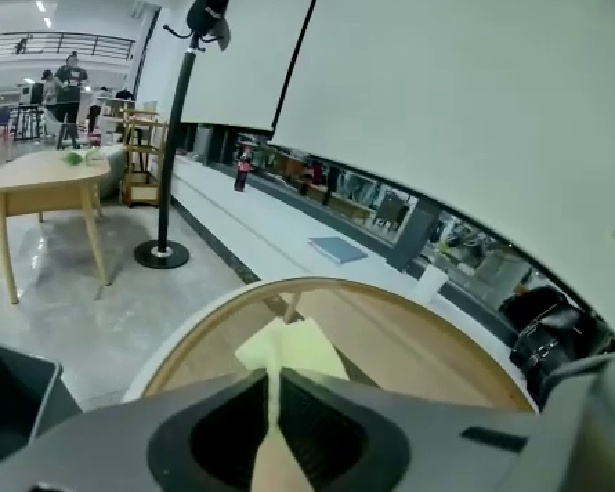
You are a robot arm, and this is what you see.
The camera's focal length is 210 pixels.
> Work out how far the point at (149, 303) is from the camera's viewpoint. I need it in inches. Just the number.
25.8
> closer to camera: the point at (354, 133) or the point at (250, 263)?
point at (354, 133)
> distance camera the point at (245, 315)
I need it in inches. Just the number.
9.8
> Check: the point at (307, 138) nearer than 53 in to camera? (yes/no)
yes
> What's the camera's distance to the point at (220, 109)? I need it in inches. Just the number.
53.8
